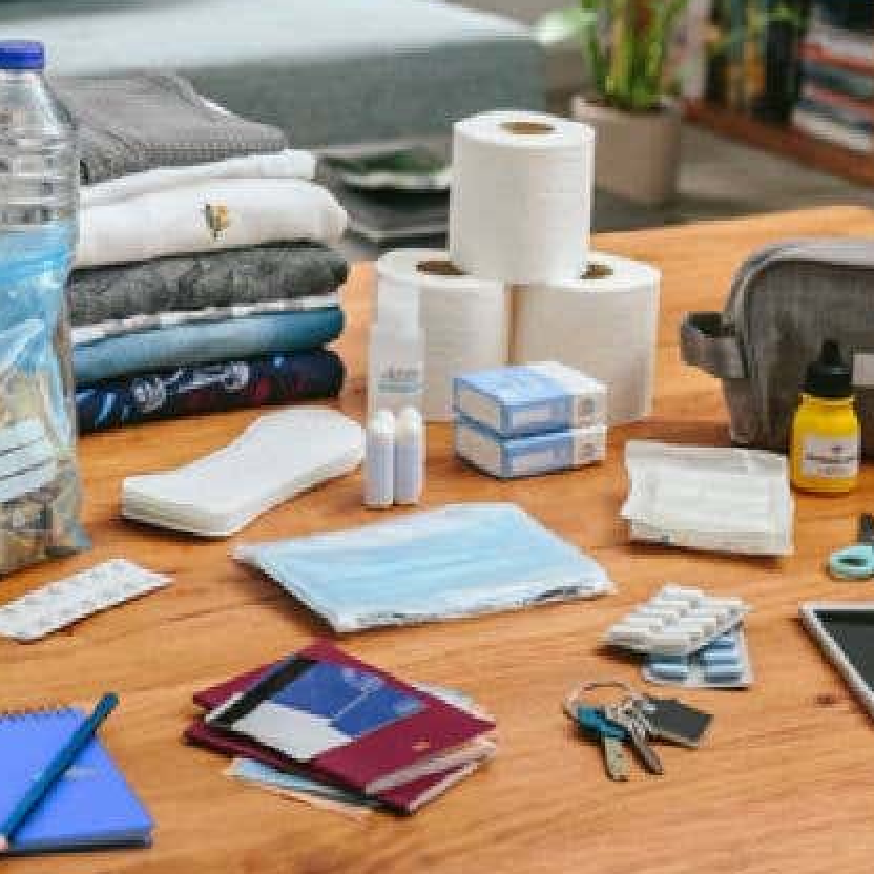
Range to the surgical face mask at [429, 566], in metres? Roughly 2.145 metres
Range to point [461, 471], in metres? Roughly 2.297 metres
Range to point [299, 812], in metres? Roughly 1.914 metres
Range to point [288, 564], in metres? Roughly 2.142 metres
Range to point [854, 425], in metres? Roughly 2.259 metres
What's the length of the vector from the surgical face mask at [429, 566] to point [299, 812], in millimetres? Roughly 262 millimetres
